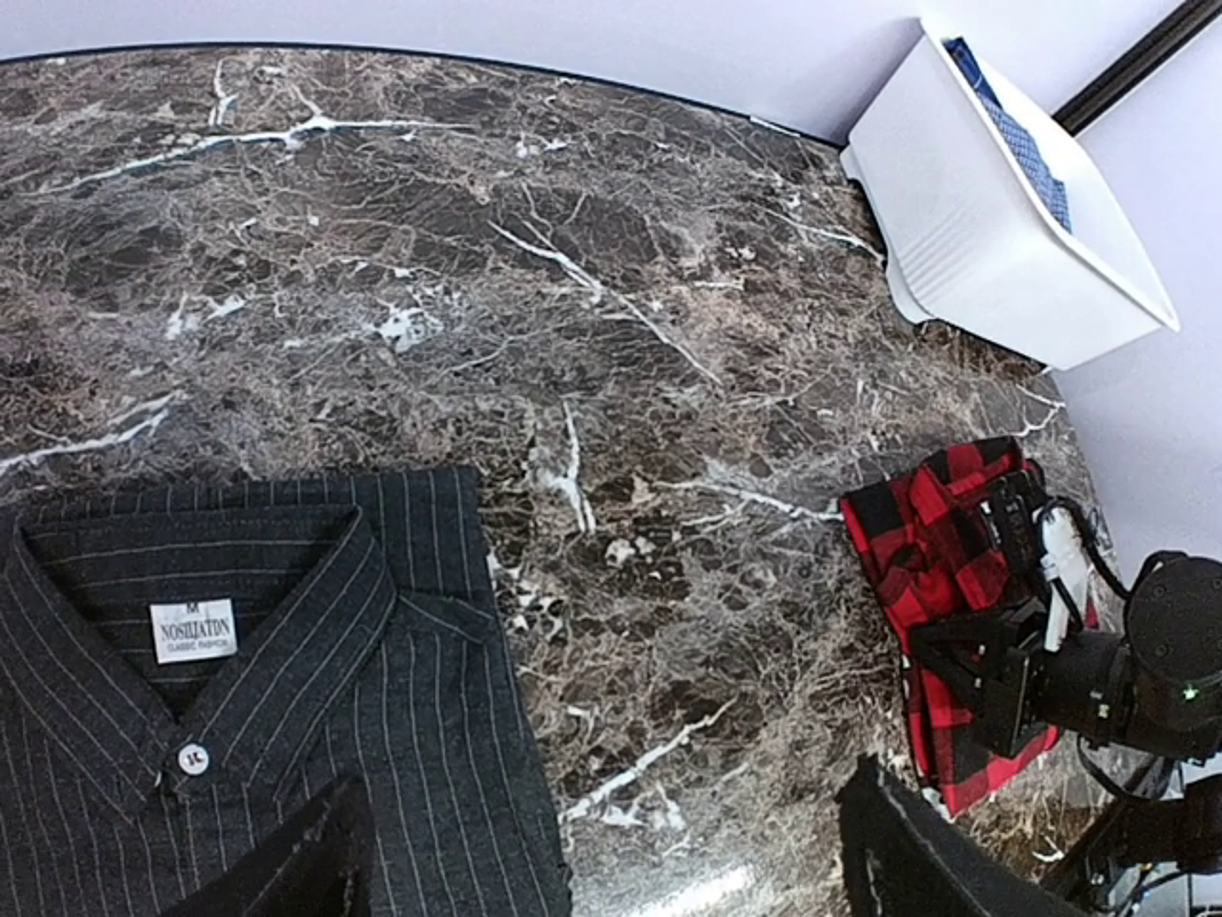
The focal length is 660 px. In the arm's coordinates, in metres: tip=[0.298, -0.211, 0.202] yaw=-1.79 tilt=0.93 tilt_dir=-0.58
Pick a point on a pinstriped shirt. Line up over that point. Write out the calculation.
Pinstriped shirt: at (371, 673)
Going straight down, the gripper lands at: (427, 766)
Error right in the picture ≈ -0.024 m
Error up in the picture ≈ 0.035 m
Picture right, in the arm's axes = (cos(yaw), sin(yaw)) = (cos(-1.79), sin(-1.79)) = (-0.217, -0.976)
Picture up, in the arm's axes = (-sin(yaw), cos(yaw)) = (0.976, -0.217)
Move = error right × picture right + error up × picture up = -0.024 × (-0.217, -0.976) + 0.035 × (0.976, -0.217) = (0.039, 0.016) m
Goal = tip + move = (0.298, -0.211) + (0.039, 0.016) = (0.337, -0.195) m
Distance to move = √(0.039² + 0.016²) = 0.042 m
Lined up to begin with (within 0.02 m)? 0.042 ≥ 0.02, so no
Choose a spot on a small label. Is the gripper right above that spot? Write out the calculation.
Small label: at (193, 631)
Going straight down, the gripper lands at: (427, 766)
Error right in the picture ≈ -0.095 m
Error up in the picture ≈ 0.041 m
Picture right, in the arm's axes = (cos(yaw), sin(yaw)) = (cos(-1.79), sin(-1.79)) = (-0.217, -0.976)
Picture up, in the arm's axes = (-sin(yaw), cos(yaw)) = (0.976, -0.217)
Move = error right × picture right + error up × picture up = -0.095 × (-0.217, -0.976) + 0.041 × (0.976, -0.217) = (0.061, 0.084) m
Goal = tip + move = (0.298, -0.211) + (0.061, 0.084) = (0.359, -0.127) m
Distance to move = √(0.061² + 0.084²) = 0.104 m
Lined up (within 0.02 m)? 0.104 ≥ 0.02, so no
